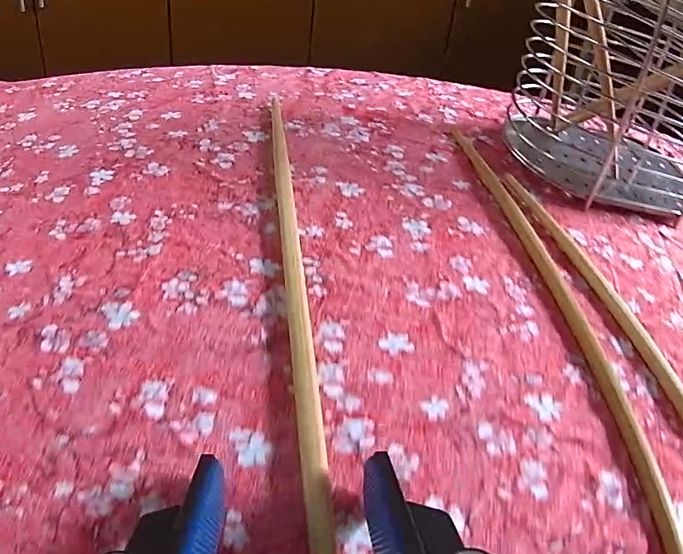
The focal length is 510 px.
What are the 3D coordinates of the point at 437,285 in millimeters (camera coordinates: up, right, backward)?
(-3, 35, -182)

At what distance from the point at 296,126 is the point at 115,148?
0.304 ft

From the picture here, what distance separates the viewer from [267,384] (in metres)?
0.142

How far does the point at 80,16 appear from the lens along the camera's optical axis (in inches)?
42.79

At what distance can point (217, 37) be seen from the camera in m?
1.210

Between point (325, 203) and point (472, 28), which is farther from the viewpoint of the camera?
point (472, 28)

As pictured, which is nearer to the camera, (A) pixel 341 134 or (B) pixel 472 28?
(A) pixel 341 134

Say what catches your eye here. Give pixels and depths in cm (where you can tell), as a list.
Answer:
- chopstick (298, 318): 15.8 cm
- wire utensil rack (636, 79)
- red flowered cloth (10, 318): 14.5 cm

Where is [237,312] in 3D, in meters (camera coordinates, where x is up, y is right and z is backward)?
(-0.011, -0.033, -0.161)

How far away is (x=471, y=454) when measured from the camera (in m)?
0.134

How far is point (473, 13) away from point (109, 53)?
0.975 meters

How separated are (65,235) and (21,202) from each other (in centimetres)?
4.0

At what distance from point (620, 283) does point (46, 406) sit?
0.746 ft

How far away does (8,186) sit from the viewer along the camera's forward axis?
200 mm

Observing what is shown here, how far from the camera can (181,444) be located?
4.88 inches

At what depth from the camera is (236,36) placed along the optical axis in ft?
3.989

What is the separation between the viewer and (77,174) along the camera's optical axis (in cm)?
20.9

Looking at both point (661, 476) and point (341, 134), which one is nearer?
point (661, 476)
